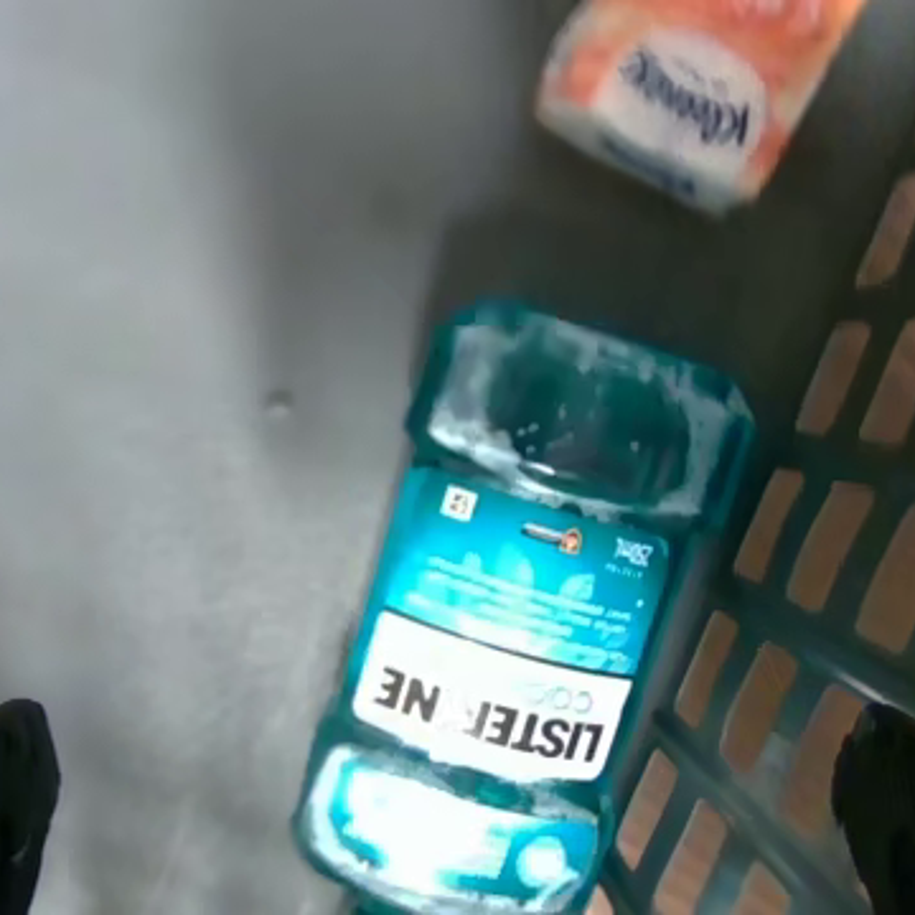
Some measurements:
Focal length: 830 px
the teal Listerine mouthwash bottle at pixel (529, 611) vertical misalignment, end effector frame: Down by 38 mm
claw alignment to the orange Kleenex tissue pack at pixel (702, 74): Right by 60 mm, up by 68 mm
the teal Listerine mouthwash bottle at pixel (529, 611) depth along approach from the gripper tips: 78 mm
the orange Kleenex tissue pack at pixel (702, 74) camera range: 188 mm
